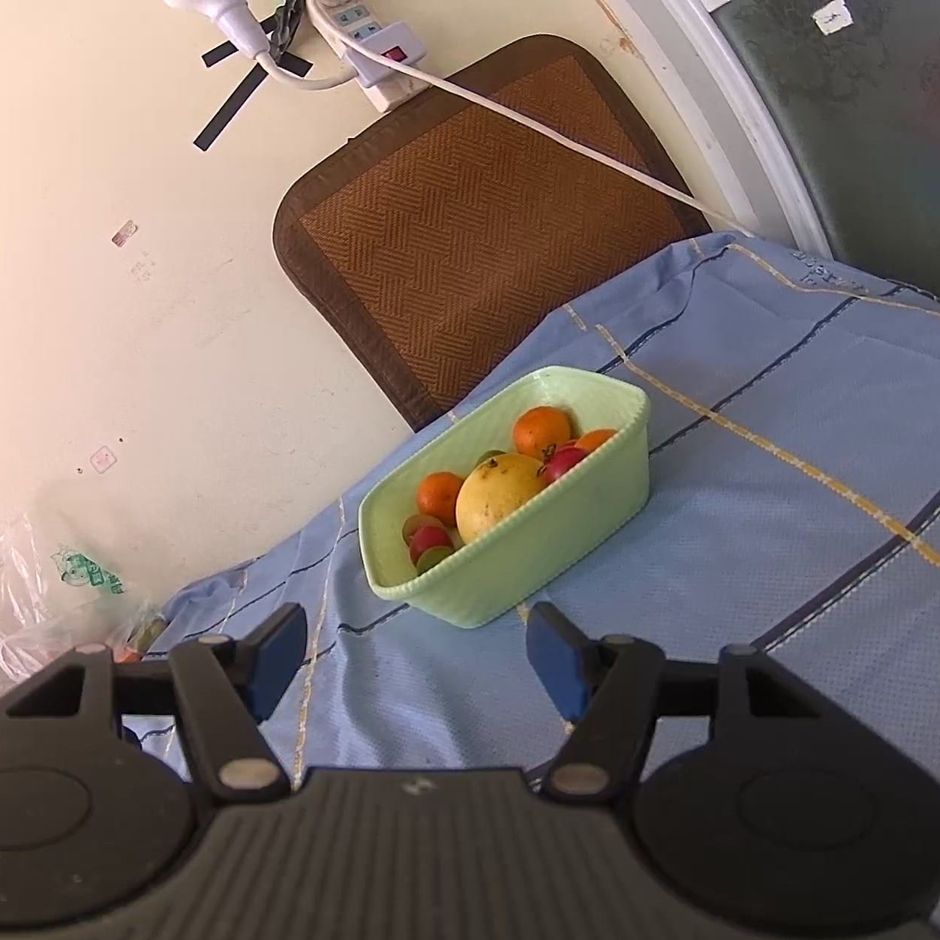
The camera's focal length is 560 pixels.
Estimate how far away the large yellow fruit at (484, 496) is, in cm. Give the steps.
True size: about 5.3 cm
Opposite edges: (456, 517), (535, 459)
Size in pixels = sqrt((535 - 456)^2 + (517 - 459)^2) = 98 px
Depth = focal length * true size / size in pixels = 560 * 5.3 / 98 = 30.3 cm
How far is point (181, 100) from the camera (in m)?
0.452
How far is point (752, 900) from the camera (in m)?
0.033
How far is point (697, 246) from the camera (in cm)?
48.8
